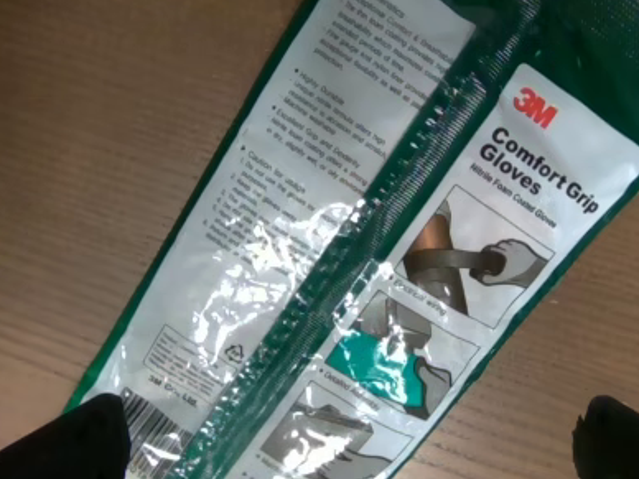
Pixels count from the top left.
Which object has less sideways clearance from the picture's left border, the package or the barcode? the barcode
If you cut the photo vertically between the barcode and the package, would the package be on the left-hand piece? no
